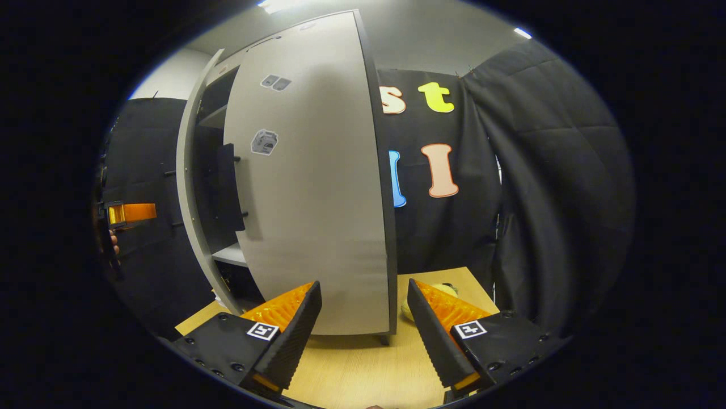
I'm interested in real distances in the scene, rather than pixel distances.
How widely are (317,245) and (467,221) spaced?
872 millimetres

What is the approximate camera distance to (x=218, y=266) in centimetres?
37.5

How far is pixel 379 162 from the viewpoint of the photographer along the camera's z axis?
252 millimetres

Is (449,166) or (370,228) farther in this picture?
(449,166)

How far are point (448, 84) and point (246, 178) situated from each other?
128.6 cm

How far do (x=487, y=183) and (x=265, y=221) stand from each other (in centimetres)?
100.6

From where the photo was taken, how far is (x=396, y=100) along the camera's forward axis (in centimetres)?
81.7

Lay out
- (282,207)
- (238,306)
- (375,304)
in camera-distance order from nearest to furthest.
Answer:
1. (282,207)
2. (375,304)
3. (238,306)

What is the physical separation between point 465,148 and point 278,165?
3.195ft

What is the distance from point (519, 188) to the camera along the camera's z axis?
60.4 cm

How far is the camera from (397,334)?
40.1 cm

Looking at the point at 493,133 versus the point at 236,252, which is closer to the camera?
the point at 236,252

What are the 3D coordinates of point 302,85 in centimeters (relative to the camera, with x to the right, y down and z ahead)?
(-9.9, -22.3, 21.2)

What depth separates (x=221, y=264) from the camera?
15.27 inches

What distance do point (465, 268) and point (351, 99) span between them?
0.908 m

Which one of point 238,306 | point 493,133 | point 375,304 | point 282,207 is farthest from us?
point 493,133

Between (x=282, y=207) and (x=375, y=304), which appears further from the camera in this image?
(x=375, y=304)

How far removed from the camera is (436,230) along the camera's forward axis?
2.894 ft

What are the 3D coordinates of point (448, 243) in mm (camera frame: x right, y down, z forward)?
(463, 219, 903)

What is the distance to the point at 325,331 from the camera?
31.1 centimetres

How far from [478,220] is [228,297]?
1171 mm

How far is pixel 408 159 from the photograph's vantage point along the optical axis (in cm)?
84.2

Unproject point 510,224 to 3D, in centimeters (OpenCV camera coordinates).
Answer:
(76.6, 9.1, 71.9)
